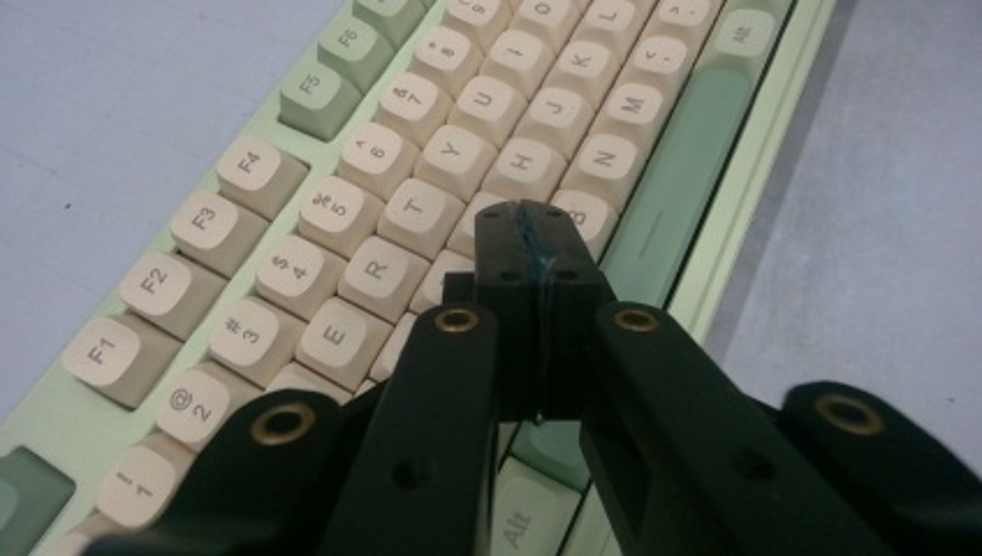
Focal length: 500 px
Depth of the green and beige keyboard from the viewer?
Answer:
4.9 inches
